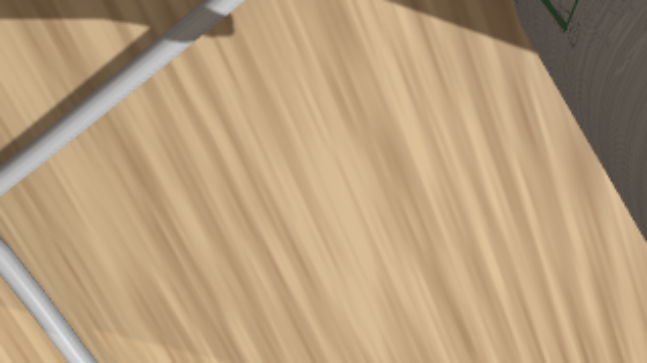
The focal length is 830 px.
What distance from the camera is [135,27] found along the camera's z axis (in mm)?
230

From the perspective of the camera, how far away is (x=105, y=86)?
0.232m

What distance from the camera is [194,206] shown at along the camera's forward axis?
9.97 inches

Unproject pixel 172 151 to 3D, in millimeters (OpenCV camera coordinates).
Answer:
(-43, -9, 246)

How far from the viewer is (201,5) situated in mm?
221

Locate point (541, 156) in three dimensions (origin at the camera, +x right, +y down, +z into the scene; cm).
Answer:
(6.4, -0.7, 23.9)

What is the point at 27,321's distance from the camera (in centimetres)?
27.5

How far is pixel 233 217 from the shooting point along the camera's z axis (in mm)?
254

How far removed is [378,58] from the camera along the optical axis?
0.229m

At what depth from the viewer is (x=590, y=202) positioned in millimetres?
245

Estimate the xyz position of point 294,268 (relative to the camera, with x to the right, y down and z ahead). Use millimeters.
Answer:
(-8, 27, 261)

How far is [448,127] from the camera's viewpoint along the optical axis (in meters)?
0.237
